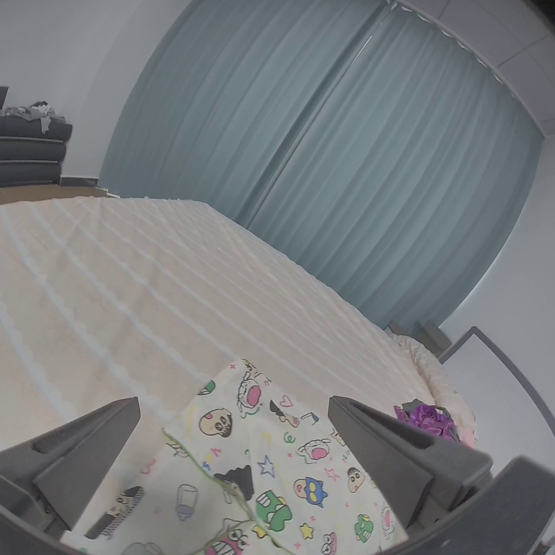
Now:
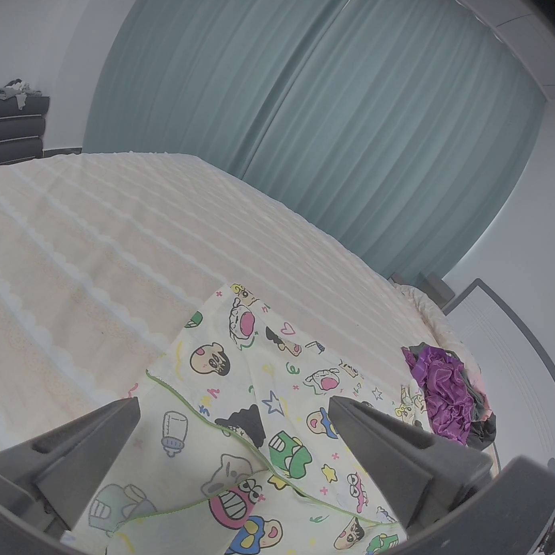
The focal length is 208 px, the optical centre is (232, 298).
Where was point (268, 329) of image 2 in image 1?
[272, 403]
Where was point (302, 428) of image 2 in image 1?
[289, 490]
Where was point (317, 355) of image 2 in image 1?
[311, 426]
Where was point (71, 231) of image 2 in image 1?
[90, 296]
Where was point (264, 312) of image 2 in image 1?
[265, 385]
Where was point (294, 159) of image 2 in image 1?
[300, 211]
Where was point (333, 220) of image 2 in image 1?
[334, 271]
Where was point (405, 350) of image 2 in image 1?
[398, 408]
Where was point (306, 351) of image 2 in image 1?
[302, 422]
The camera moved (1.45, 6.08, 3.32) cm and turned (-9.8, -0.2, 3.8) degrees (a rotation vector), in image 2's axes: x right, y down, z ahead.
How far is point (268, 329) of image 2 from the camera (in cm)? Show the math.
Same point in image 1: (272, 403)
Lens distortion: too large to triangulate
Depth ≈ 28.0 cm
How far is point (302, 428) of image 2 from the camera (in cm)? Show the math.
Same point in image 1: (289, 490)
Lens distortion: too large to triangulate
Depth ≈ 19.7 cm
